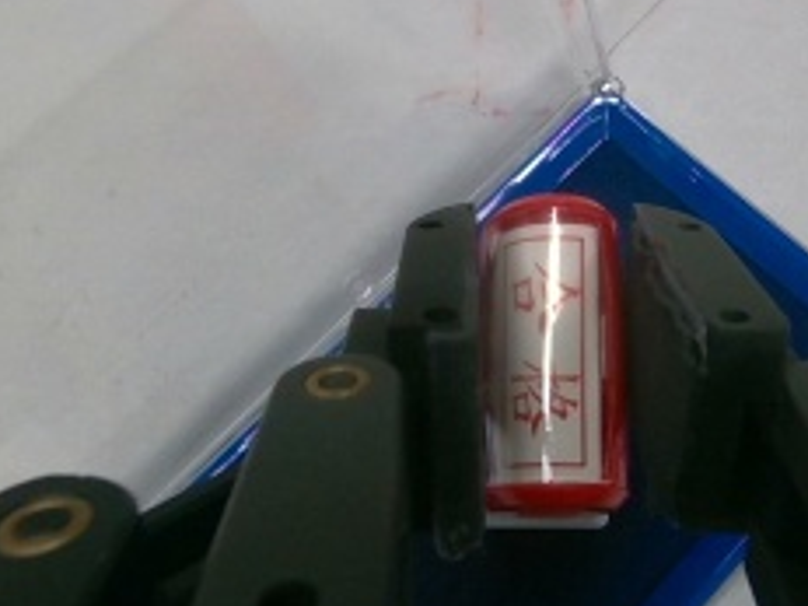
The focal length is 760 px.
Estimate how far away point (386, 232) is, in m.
0.170
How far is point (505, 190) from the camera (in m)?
0.154
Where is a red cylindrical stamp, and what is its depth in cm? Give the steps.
Location: (547, 239)
Endpoints: (549, 194), (558, 516)
Apparent span = sqrt((558 - 549)^2 + (516 - 194)^2) = 322 px
True span: about 4.6 cm
Depth = focal length * true span / apparent span = 760 * 4.6 / 322 = 10.9 cm
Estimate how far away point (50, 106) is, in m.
0.179
